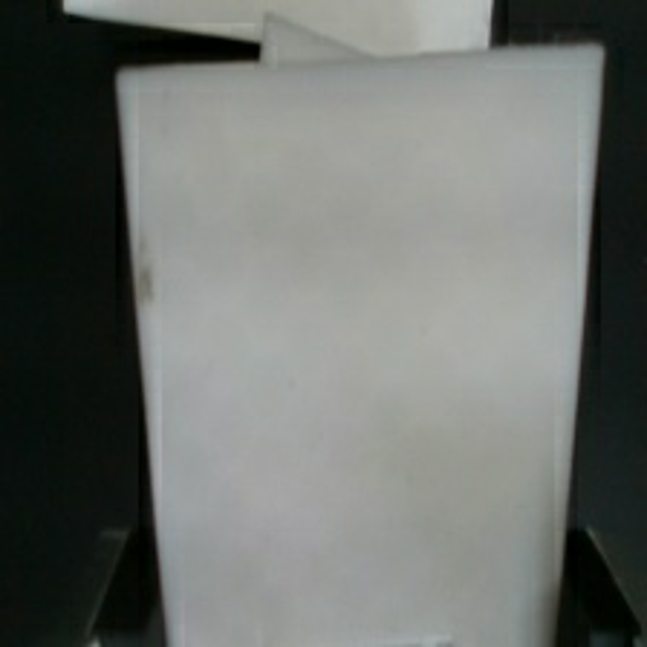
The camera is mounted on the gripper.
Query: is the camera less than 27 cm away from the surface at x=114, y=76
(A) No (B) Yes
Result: B
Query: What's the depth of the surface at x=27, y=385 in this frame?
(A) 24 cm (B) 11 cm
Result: A
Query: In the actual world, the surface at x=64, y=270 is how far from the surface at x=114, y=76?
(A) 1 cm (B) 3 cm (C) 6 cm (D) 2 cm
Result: C
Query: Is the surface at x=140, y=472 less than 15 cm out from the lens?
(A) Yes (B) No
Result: B
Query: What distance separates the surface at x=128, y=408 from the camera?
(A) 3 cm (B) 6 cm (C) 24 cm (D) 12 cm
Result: C
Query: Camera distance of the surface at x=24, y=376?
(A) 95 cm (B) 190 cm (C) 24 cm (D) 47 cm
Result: C
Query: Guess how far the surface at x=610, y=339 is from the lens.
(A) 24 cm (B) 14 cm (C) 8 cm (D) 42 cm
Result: A
